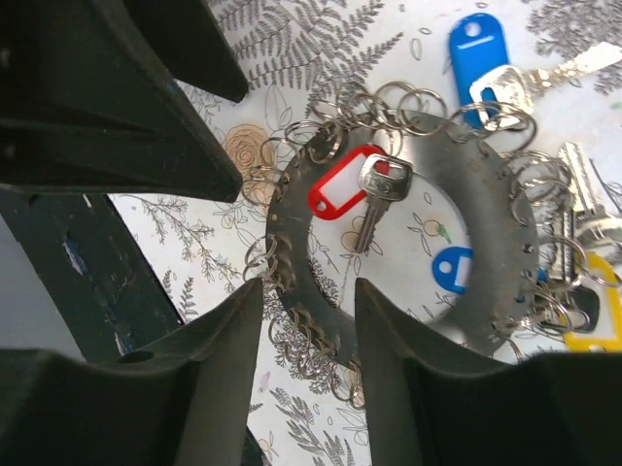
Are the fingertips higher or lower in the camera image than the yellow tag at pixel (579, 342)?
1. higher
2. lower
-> 1.
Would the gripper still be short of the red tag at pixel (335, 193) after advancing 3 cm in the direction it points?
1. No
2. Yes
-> 2.
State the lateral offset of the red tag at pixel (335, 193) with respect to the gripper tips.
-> right 1.4 cm
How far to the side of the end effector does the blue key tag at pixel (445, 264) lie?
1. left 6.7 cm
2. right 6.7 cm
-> 2.
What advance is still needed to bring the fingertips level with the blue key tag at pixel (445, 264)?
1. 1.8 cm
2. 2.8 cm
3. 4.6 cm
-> 2.
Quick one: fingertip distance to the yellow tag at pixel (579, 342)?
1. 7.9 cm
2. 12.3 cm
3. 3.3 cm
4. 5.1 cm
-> 2.
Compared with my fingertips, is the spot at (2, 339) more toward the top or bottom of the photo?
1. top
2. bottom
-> 2.
